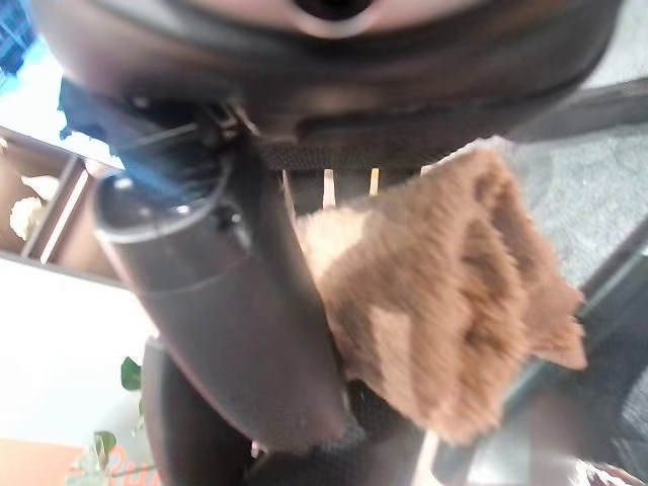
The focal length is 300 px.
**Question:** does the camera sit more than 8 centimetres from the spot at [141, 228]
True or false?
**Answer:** False

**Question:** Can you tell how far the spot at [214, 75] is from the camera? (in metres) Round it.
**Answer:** Estimated at 0.05 metres.

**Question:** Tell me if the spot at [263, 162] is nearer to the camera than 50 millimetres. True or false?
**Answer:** False

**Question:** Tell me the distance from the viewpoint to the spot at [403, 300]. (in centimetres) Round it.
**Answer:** 7 centimetres or so.

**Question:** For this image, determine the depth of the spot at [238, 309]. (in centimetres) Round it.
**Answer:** It's about 7 centimetres away.

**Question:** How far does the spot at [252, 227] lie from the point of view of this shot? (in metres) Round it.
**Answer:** The spot at [252, 227] sits about 0.06 metres away.

